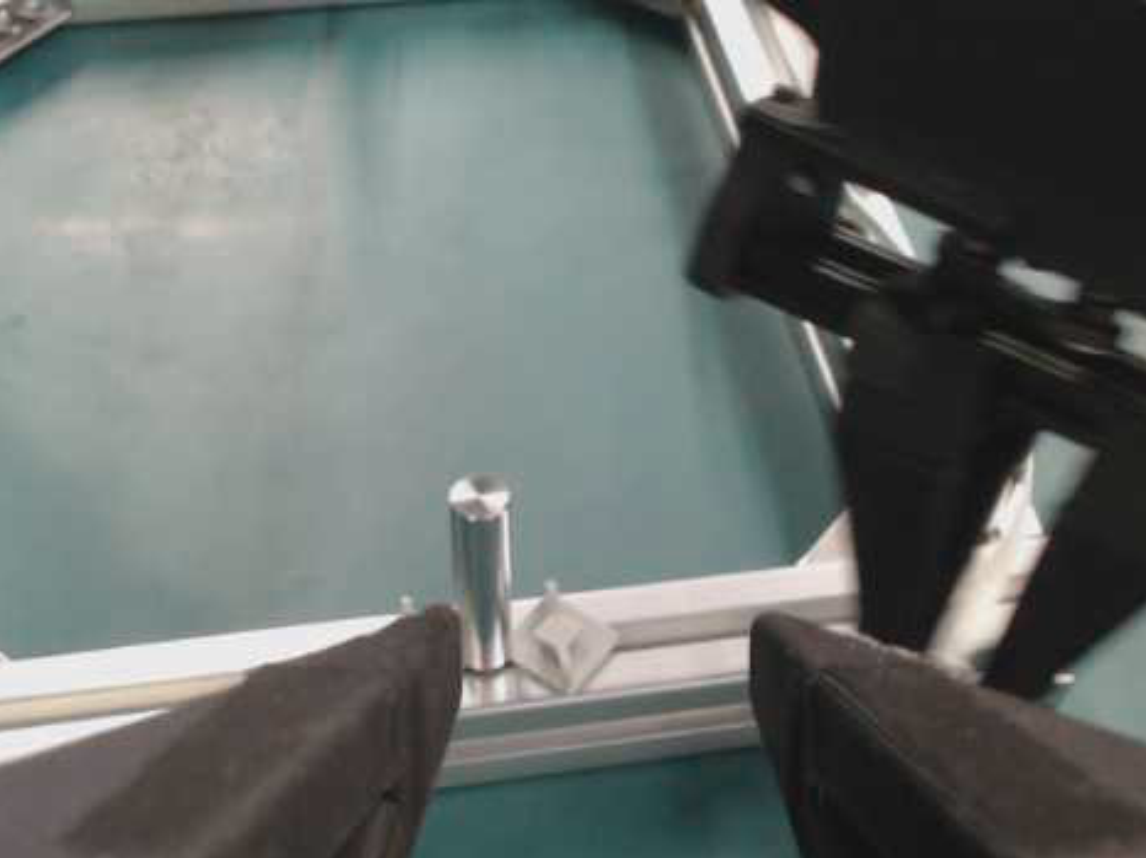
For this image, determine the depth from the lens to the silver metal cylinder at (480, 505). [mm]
307 mm.
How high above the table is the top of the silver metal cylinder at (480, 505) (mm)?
82 mm.
